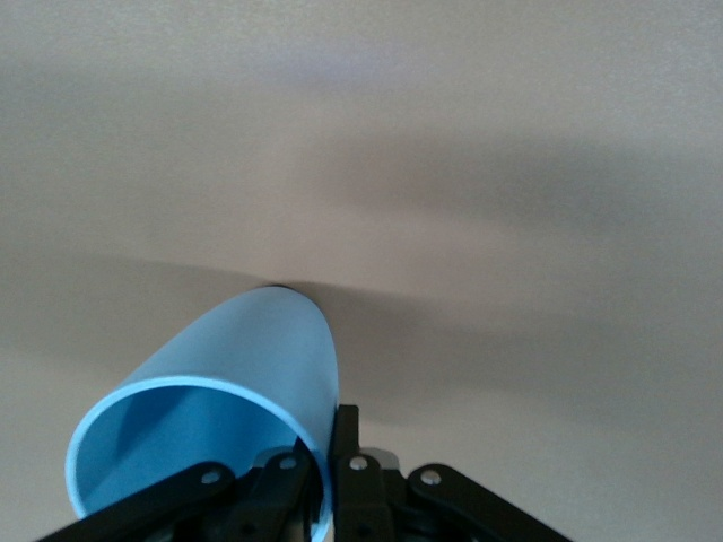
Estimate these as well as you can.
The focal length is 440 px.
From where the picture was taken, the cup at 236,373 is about 126 millimetres away.
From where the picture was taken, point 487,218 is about 199 millimetres away.
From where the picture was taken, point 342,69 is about 175 millimetres away.
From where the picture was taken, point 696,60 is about 170 millimetres away.
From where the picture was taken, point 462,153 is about 187 millimetres away.
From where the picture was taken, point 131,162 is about 193 millimetres away.
